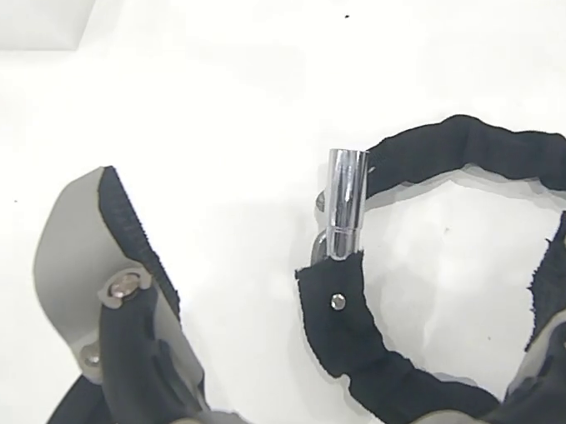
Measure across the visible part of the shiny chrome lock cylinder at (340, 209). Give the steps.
Physical size ≈ 4.9 cm
Endpoints: (335, 260), (347, 150)
Size in pixels = √((347 - 335)² + (260 - 150)²) = 111 px
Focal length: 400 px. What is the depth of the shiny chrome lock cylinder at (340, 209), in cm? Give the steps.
Distance = focal length · physical size / size in pixels = 400 · 4.9 / 111 = 17.7 cm
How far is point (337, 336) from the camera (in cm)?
17.2
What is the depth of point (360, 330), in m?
0.17
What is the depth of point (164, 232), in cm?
21.5
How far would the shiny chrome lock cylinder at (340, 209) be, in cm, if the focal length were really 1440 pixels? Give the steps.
Distance = focal length · physical size / size in pixels = 1440 · 4.9 / 111 = 63.6 cm
